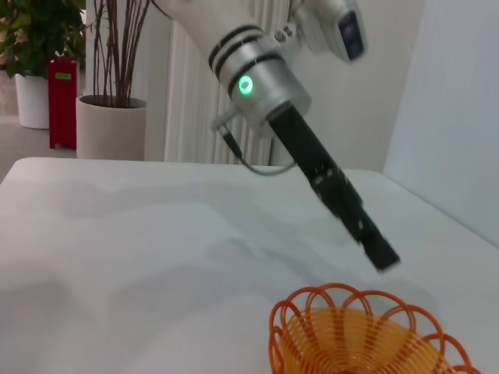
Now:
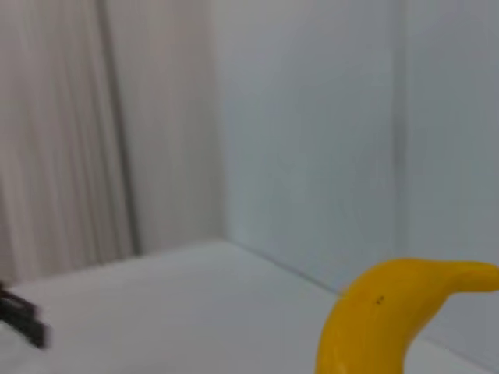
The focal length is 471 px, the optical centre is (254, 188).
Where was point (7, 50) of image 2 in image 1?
out of view
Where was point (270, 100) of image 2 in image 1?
[485, 29]
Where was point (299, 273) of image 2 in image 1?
[464, 226]
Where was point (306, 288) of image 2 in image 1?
[471, 242]
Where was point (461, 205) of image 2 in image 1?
out of view
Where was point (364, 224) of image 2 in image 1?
out of view
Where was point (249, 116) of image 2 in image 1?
[451, 45]
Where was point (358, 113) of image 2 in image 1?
out of view
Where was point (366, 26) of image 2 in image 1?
out of view
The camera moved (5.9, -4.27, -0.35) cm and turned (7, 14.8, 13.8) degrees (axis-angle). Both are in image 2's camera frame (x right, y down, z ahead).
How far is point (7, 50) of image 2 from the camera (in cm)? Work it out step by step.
In image 1: out of view, so can't triangulate
Estimated depth ≈ 142.5 cm
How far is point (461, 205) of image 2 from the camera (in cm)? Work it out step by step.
In image 1: out of view, so can't triangulate
Estimated depth ≈ 45.5 cm
